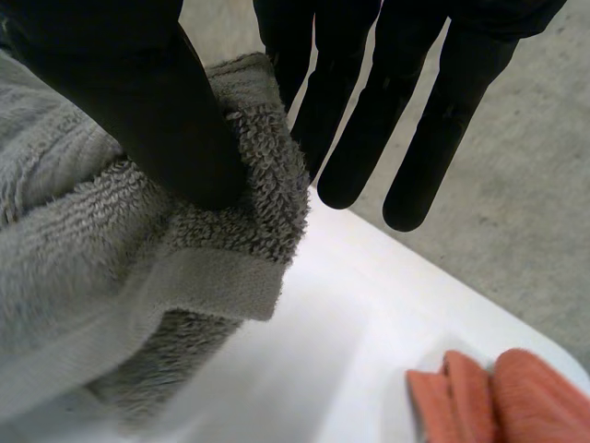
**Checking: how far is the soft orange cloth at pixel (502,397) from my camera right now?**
0.324 metres.

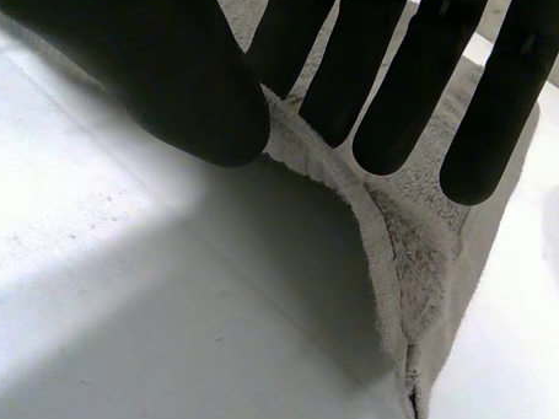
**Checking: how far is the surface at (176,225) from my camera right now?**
0.162 metres.

